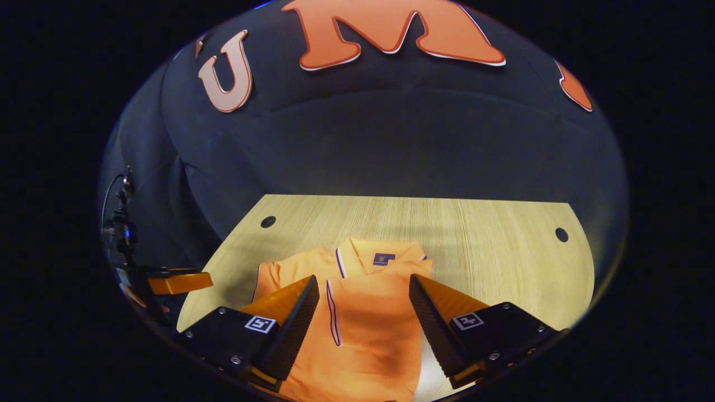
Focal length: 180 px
> which of point 369,324 and point 263,153 does the camera see from farther away
Options: point 369,324 | point 263,153
point 263,153
> what is distance of point 292,279 to the camera
Options: 13 in | 19 in | 29 in | 8 in
13 in
> How far back from the lens is point 292,228?
Options: 9 in | 18 in
18 in
> Point 473,272 — depth?
Options: 35 in | 19 in | 10 in
10 in
